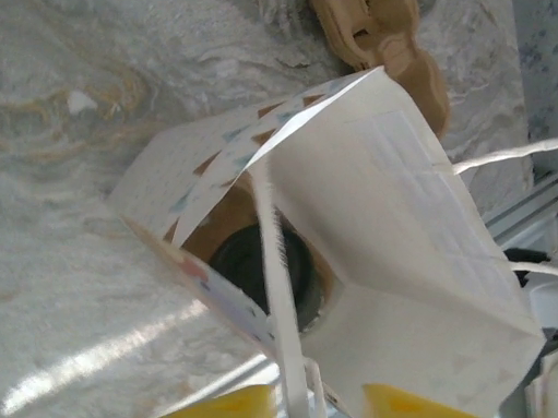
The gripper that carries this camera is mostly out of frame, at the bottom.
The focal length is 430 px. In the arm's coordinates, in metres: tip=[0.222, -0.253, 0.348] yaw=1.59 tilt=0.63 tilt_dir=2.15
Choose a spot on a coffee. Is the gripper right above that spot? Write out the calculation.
Coffee: pixel (242, 263)
Where the gripper would land: (118, 245)
Offset right in the image ≈ 0.080 m
Offset up in the image ≈ -0.011 m
Image right, in the arm's axes = (cos(yaw), sin(yaw)) = (cos(1.59), sin(1.59)) = (-0.019, 1.000)
Image up, in the arm's axes = (-sin(yaw), cos(yaw)) = (-1.000, -0.019)
Move = offset right × image right + offset up × image up = 0.080 × (-0.019, 1.000) + (-0.011) × (-1.000, -0.019) = (0.009, 0.080) m
Goal = tip + move = (0.222, -0.253) + (0.009, 0.080) = (0.231, -0.173) m
Distance to move = √(0.009² + 0.080²) = 0.081 m
Lined up (within 0.02 m)? 0.081 ≥ 0.02, so no
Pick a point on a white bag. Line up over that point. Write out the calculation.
White bag: pixel (415, 267)
Where the gripper would land: (118, 245)
Offset right in the image ≈ 0.180 m
Offset up in the image ≈ -0.010 m
Image right, in the arm's axes = (cos(yaw), sin(yaw)) = (cos(1.59), sin(1.59)) = (-0.019, 1.000)
Image up, in the arm's axes = (-sin(yaw), cos(yaw)) = (-1.000, -0.019)
Move = offset right × image right + offset up × image up = 0.180 × (-0.019, 1.000) + (-0.010) × (-1.000, -0.019) = (0.007, 0.180) m
Goal = tip + move = (0.222, -0.253) + (0.007, 0.180) = (0.229, -0.073) m
Distance to move = √(0.007² + 0.180²) = 0.180 m
Lined up to begin with (within 0.02 m)? 0.180 ≥ 0.02, so no
